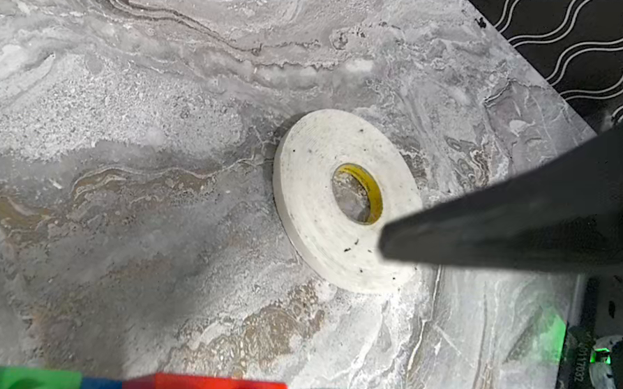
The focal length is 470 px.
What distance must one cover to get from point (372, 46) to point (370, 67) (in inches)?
0.93

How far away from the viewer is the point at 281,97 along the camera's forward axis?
33.8cm

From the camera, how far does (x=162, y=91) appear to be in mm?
279

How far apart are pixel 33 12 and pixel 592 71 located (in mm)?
577

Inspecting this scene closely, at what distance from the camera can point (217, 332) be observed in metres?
0.250

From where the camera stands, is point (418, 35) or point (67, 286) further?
point (418, 35)

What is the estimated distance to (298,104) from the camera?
346 mm

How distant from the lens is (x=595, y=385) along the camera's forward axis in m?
0.403

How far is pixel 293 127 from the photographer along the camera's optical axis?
1.057ft

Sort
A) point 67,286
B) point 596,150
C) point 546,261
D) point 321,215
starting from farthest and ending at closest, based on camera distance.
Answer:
point 321,215 → point 67,286 → point 546,261 → point 596,150

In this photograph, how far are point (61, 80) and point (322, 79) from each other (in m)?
0.198

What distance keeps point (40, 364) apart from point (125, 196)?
0.090 m

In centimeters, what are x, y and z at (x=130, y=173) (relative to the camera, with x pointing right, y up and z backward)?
(-10.2, 1.1, -24.8)

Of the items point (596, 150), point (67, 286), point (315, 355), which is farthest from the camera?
point (315, 355)

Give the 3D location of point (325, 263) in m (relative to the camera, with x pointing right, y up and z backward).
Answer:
(0.005, -0.038, -0.298)

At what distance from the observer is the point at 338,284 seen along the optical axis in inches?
12.12

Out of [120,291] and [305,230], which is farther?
[305,230]

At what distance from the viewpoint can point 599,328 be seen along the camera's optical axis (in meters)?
0.439

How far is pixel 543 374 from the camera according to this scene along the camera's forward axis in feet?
1.297

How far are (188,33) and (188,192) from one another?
4.38 inches

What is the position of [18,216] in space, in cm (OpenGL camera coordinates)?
(-14.3, -1.0, -20.3)

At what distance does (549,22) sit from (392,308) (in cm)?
40.3

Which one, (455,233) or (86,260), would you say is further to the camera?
(86,260)
